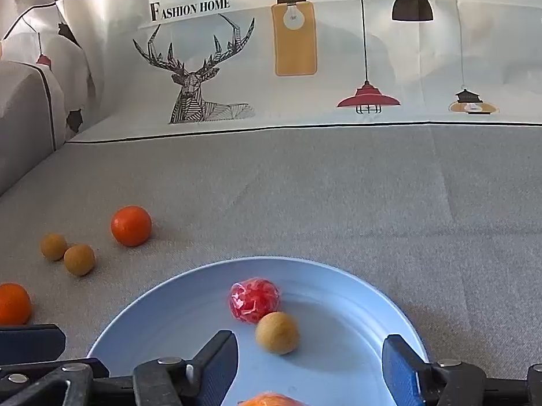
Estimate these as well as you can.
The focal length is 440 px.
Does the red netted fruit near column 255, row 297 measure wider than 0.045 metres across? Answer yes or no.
no
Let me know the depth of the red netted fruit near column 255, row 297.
approximately 0.264 metres
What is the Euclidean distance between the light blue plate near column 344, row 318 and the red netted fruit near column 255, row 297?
approximately 0.057 metres
